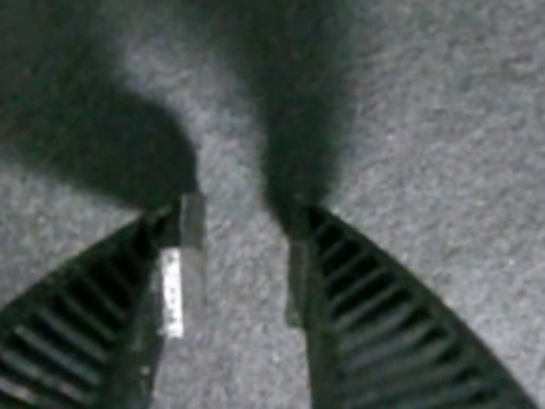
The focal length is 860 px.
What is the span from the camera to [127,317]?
0.339ft

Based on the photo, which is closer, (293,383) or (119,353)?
(119,353)

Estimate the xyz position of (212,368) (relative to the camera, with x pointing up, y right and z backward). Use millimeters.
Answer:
(-26, -10, -139)

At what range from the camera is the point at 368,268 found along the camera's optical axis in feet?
0.35

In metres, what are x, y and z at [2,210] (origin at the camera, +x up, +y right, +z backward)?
(-0.001, -0.039, -0.124)

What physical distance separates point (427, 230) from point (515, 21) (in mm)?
33

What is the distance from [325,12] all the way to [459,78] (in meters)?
0.02

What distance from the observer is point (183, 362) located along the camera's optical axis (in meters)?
0.14

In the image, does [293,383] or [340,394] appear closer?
[340,394]

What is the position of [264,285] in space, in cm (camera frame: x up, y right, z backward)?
(-1.2, -0.1, -13.2)

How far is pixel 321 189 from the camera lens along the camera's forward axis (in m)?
0.12

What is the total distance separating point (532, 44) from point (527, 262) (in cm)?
3.5

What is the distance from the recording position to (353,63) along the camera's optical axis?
116 mm

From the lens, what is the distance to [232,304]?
0.438 feet

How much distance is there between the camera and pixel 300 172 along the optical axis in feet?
0.41

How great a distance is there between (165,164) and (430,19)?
42 mm

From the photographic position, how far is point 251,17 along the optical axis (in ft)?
0.37

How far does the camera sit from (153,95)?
11.7cm
